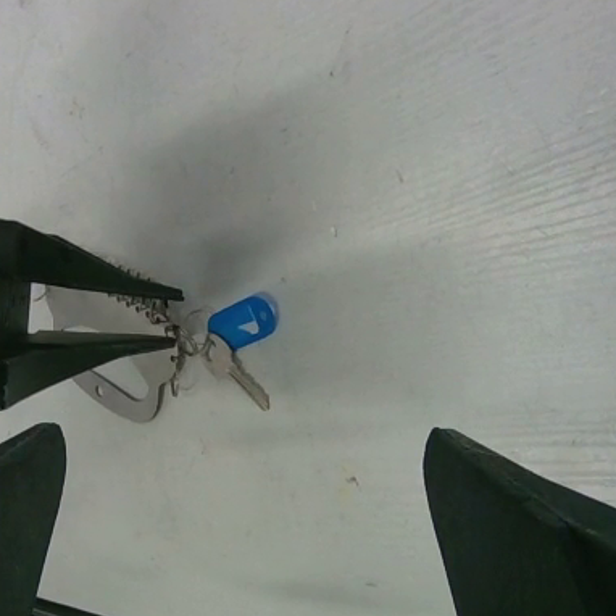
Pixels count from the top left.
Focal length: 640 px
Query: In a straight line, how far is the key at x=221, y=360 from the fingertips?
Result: 19.9 cm.
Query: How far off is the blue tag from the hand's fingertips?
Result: 17.7 cm.
